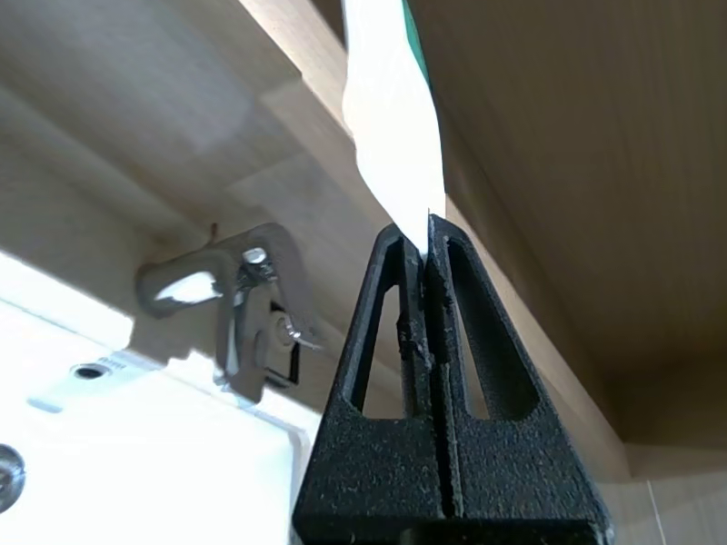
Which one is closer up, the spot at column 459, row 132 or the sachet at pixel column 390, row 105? sachet at pixel column 390, row 105
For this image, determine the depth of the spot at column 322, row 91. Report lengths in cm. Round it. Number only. 23
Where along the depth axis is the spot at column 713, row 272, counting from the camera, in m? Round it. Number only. 0.62
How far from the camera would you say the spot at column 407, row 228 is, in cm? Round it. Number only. 13
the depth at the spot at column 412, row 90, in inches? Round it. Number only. 5
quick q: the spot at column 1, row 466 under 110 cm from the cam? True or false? true
